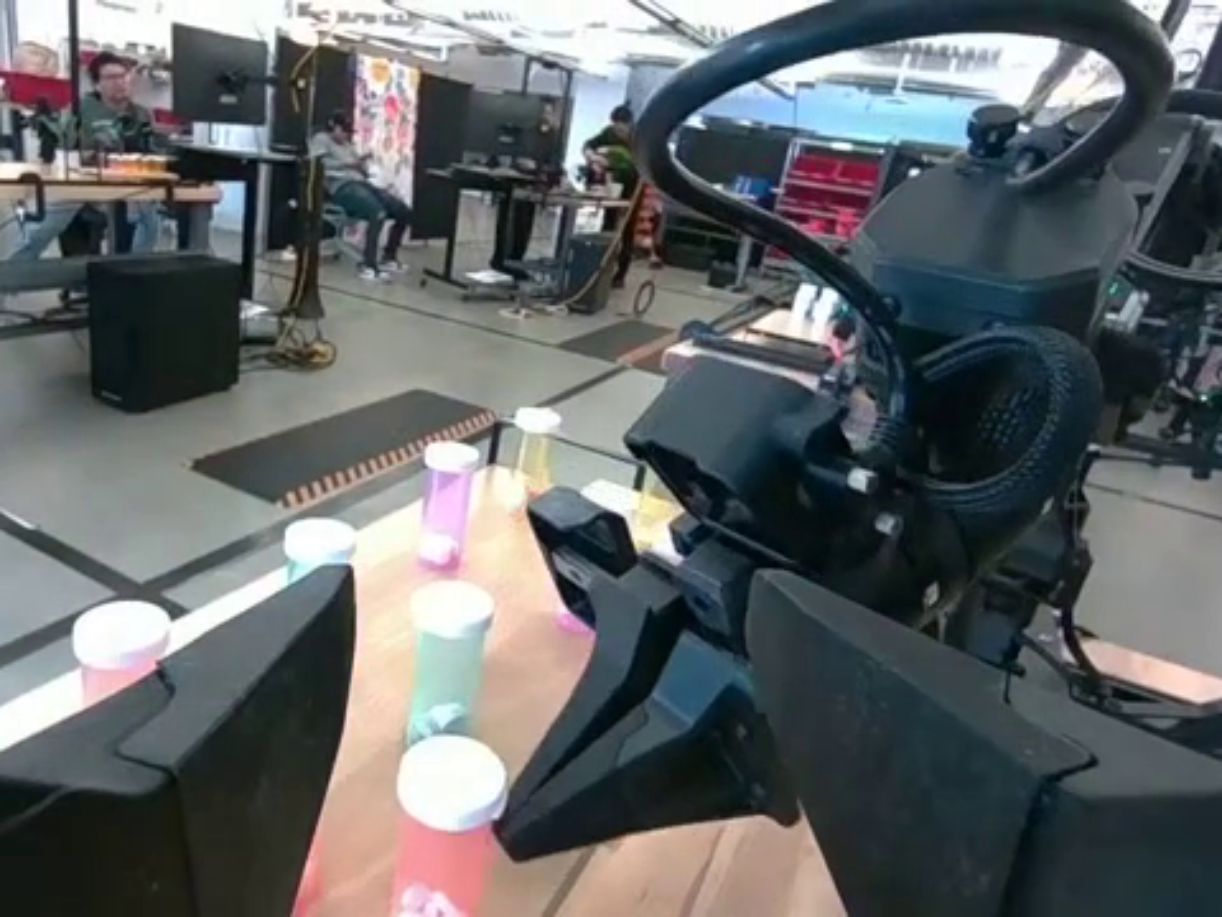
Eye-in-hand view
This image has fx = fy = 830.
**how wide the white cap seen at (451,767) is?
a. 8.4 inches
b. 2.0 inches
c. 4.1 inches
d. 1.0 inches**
d

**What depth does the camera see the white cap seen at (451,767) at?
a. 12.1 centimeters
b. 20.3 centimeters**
b

